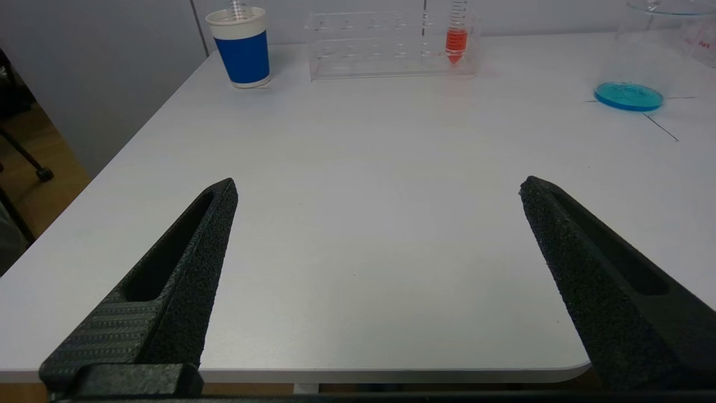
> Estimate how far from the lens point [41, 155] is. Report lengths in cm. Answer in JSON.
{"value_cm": 208.0}
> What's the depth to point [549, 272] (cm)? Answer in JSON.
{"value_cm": 25.8}
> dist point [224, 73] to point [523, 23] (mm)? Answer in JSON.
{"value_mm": 532}
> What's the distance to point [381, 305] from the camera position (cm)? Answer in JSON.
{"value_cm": 24.7}
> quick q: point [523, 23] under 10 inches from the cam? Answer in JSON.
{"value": false}
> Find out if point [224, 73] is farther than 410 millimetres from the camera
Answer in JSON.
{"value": true}
